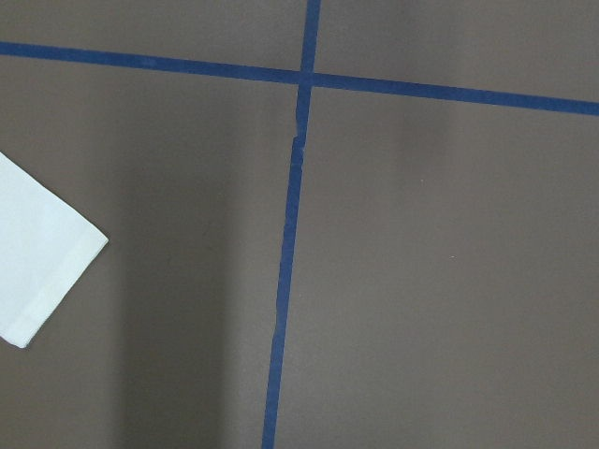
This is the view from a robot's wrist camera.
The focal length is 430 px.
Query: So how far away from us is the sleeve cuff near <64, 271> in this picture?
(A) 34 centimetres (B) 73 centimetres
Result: A
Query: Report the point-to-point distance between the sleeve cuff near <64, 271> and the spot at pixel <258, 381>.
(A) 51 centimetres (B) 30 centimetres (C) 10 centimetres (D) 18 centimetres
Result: D
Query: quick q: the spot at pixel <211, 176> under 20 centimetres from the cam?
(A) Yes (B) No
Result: B
